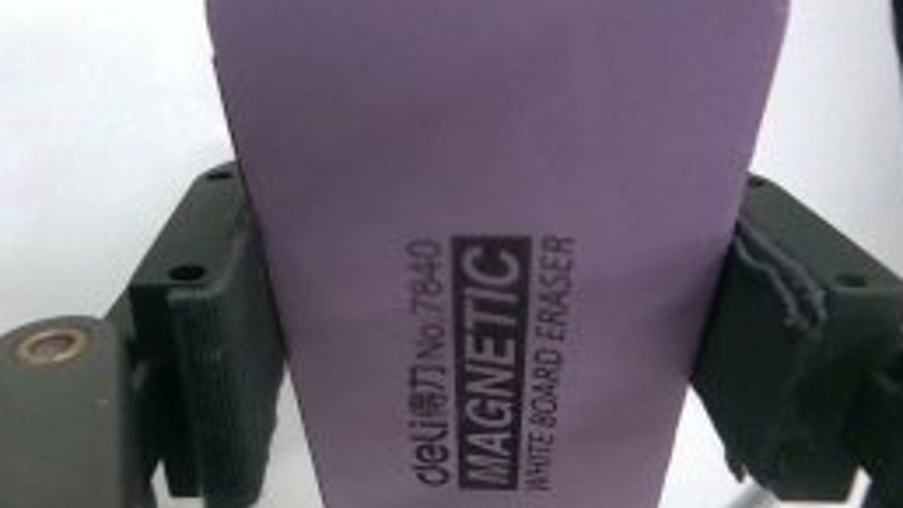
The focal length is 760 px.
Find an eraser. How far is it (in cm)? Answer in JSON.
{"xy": [495, 131], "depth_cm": 8.3}
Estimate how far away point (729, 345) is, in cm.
9.4
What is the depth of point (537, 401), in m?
0.105
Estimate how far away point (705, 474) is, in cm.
27.8
